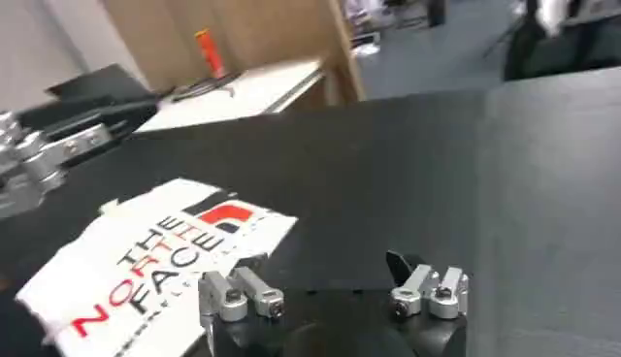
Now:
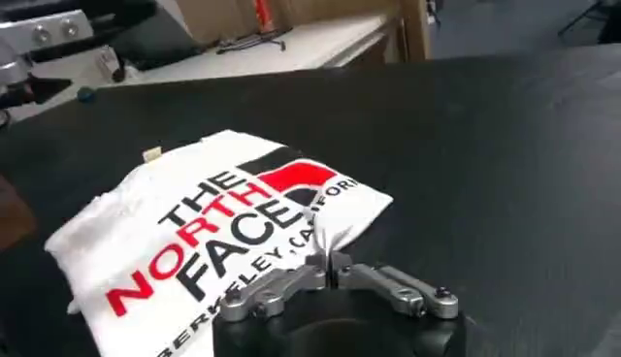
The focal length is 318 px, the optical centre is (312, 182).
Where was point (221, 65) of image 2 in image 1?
[176, 114]
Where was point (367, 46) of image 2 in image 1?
[303, 89]
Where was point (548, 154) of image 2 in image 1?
[409, 175]
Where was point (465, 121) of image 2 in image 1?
[362, 154]
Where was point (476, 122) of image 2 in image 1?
[370, 154]
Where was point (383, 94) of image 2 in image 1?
[308, 135]
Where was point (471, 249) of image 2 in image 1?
[348, 249]
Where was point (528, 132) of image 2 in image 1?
[401, 159]
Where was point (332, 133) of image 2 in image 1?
[265, 172]
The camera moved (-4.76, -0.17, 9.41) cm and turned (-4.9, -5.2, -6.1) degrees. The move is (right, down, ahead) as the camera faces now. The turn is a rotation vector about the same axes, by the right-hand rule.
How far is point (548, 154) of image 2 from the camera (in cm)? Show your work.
Match in image 1: (409, 175)
Lens distortion: small
With the camera's turn undone = (409, 175) rotated by (4.9, 5.2, 6.1) degrees = (444, 159)
Parallax in x = 444 - 548 = -104 px
Pixels from centre = 444 - 312 = 132 px
Depth = (focal length × move right - pixels from centre × move ahead) / parallax = (318 × (-4.76) - 132 × 9.41) / (-104) = (-1513.68 - 1242.12) / (-104) = -2755.8 / (-104) = 26.5 cm
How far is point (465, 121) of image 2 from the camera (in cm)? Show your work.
Match in image 1: (362, 154)
Lens distortion: small
With the camera's turn undone = (362, 154) rotated by (4.9, 5.2, 6.1) degrees = (397, 133)
Parallax in x = 397 - 465 = -68 px
Pixels from centre = 397 - 312 = 85 px
Depth = (focal length × move right - pixels from centre × move ahead) / parallax = (318 × (-4.76) - 85 × 9.41) / (-68) = (-1513.68 - 799.85) / (-68) = -2313.53 / (-68) = 34.0 cm
